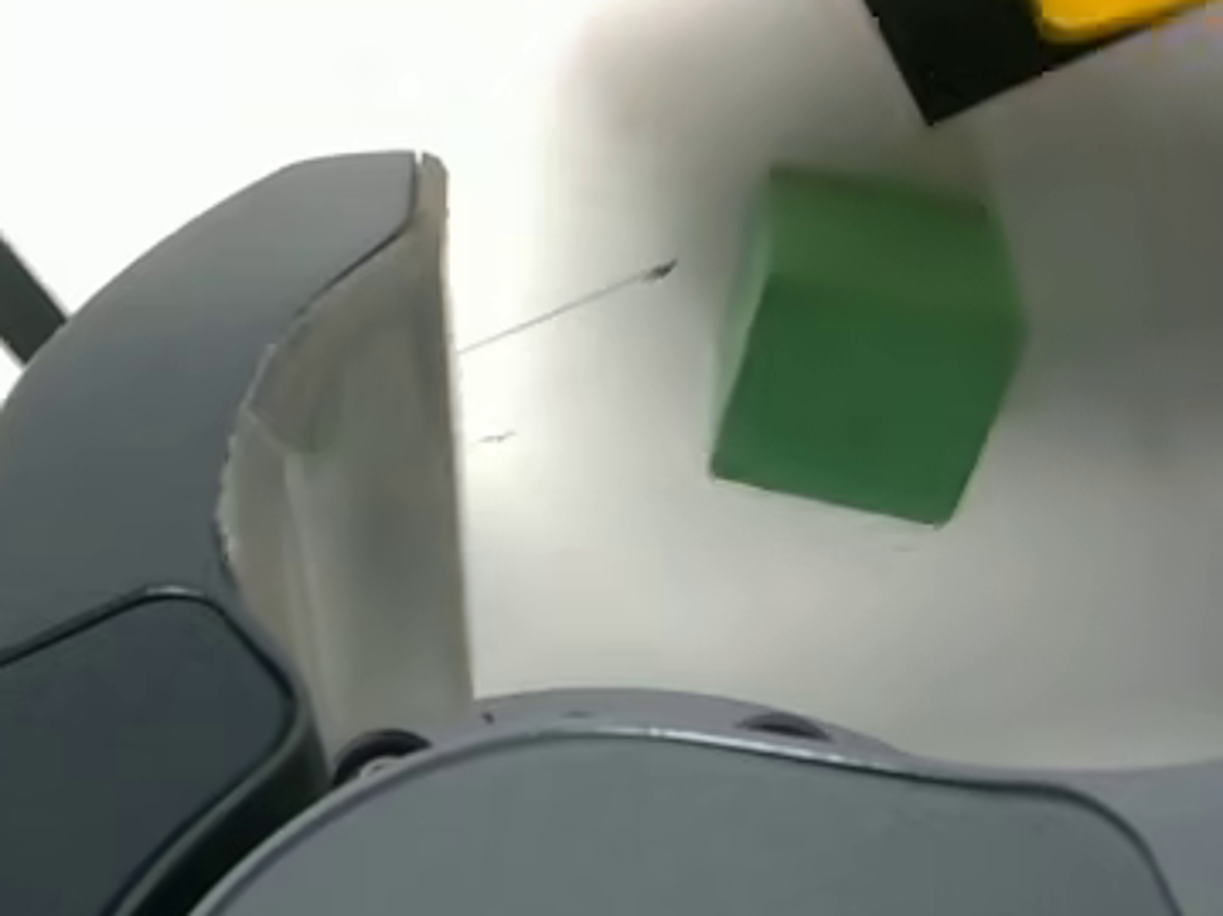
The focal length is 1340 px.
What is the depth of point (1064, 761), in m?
0.286
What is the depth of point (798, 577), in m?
0.276
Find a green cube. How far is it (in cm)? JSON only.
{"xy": [877, 325], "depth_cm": 19.5}
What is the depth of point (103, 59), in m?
0.249
